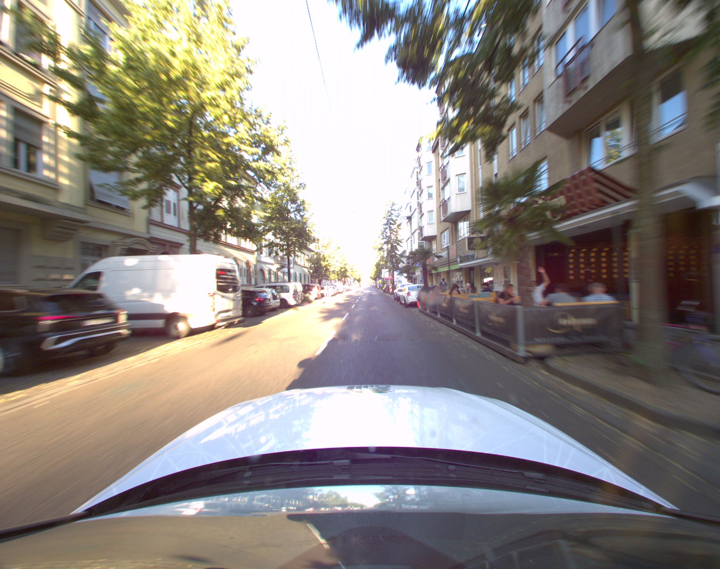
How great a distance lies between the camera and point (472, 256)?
18.4m

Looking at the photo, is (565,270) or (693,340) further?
(565,270)

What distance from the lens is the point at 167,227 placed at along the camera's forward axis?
16.3m

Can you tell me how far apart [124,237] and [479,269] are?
20700 mm

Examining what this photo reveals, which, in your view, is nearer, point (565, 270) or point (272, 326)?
point (272, 326)

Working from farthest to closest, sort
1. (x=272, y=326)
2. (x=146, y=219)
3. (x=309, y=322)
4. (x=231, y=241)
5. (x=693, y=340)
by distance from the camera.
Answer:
(x=231, y=241) → (x=146, y=219) → (x=309, y=322) → (x=272, y=326) → (x=693, y=340)

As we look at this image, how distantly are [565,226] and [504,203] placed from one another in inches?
184

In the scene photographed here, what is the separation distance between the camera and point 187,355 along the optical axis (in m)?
6.29

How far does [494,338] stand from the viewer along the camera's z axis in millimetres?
6385

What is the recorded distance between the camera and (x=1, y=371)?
4.02 meters

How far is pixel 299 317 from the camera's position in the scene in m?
13.5

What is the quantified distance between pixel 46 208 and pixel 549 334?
51.6ft

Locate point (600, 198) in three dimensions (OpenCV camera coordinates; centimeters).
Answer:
(711, -252, 814)

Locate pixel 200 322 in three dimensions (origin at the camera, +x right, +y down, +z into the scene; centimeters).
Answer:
(-509, 122, 835)

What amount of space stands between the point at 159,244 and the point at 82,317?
12253mm

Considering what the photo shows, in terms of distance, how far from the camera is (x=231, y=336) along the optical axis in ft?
28.6

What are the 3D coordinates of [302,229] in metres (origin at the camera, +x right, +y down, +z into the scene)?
(-5.49, -4.55, 23.46)

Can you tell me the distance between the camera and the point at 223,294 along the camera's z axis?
8850 mm

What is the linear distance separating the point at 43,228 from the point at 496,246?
1557 centimetres

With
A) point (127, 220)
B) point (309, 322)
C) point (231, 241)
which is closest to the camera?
point (309, 322)

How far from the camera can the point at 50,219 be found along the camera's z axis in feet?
33.2

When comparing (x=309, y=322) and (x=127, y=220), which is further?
(x=127, y=220)

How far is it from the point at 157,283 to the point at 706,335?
11.8 meters
